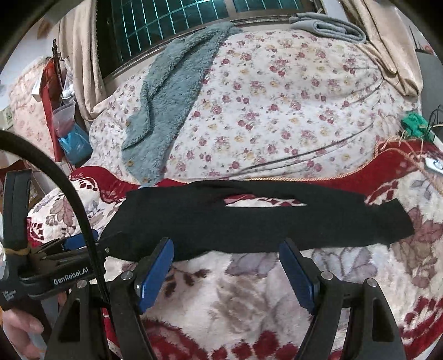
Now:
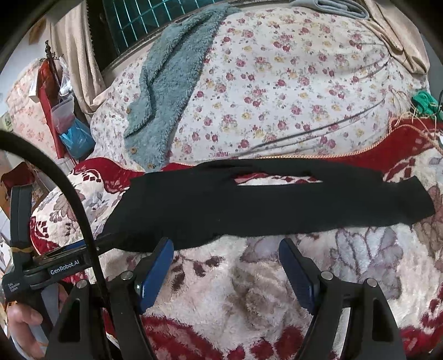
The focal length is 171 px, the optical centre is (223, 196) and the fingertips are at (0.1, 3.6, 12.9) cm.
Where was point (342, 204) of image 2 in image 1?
[322, 226]
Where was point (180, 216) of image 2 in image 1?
[173, 231]
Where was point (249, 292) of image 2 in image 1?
[231, 300]
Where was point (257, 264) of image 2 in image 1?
[239, 277]
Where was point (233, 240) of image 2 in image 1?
[220, 255]
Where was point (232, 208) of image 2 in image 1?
[220, 226]
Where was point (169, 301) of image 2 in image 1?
[161, 306]
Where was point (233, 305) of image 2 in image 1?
[217, 311]
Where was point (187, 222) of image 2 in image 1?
[179, 237]
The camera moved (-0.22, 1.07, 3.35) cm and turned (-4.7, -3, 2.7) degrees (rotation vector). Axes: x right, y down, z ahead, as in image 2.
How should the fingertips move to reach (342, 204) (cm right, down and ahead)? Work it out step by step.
In image 1: (322, 226)
Lens distortion: too large to triangulate
Estimated depth: about 23.4 cm
Right of the camera: about 19.9 cm
Down from the camera: about 1.3 cm
Offset = (right, down, depth) - fingertips = (19.9, 1.3, 23.4) - (0.1, 3.6, 12.9) = (19.8, -2.3, 10.5) cm
Between the fingers? no
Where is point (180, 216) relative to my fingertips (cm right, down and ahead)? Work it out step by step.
In image 1: (173, 231)
Lens distortion: small
Corrected for the turn = (173, 231) rotated by (4.7, 3, -2.7) degrees = (185, 218)
Parallax in x = 185 - 180 = 5 px, too small to triangulate
Estimated depth: about 30.4 cm
Right of the camera: about -7.8 cm
Down from the camera: about 3.6 cm
Offset = (right, down, depth) - fingertips = (-7.8, 3.6, 30.4) - (0.1, 3.6, 12.9) = (-7.9, 0.0, 17.5) cm
Between the fingers? no
